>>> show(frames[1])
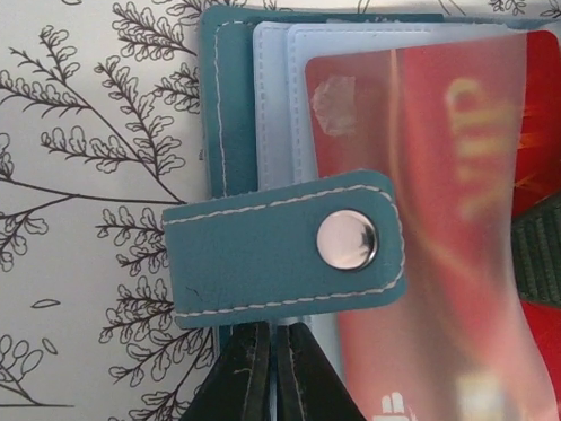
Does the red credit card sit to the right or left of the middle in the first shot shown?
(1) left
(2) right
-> (2) right
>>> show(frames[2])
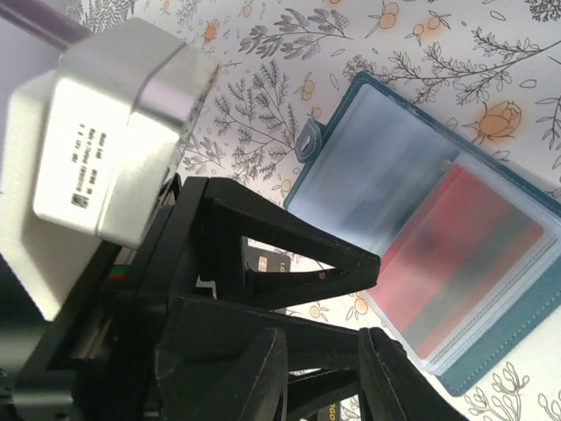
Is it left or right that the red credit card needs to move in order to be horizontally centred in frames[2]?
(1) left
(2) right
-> (1) left
